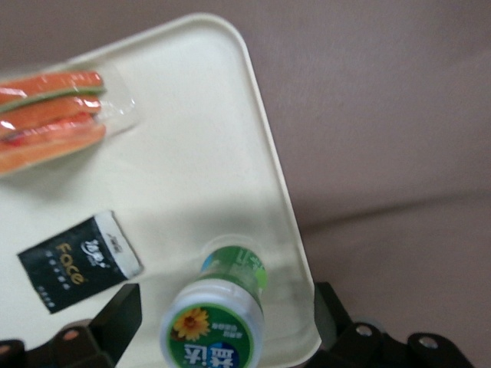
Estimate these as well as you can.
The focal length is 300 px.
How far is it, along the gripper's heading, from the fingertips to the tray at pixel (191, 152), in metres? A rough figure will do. 0.08 metres
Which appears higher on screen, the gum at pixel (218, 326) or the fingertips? the fingertips
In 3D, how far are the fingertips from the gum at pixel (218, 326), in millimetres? 21 millimetres
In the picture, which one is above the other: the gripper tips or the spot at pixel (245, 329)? the gripper tips
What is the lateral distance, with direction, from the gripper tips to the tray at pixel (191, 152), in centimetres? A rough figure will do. left: 3 centimetres
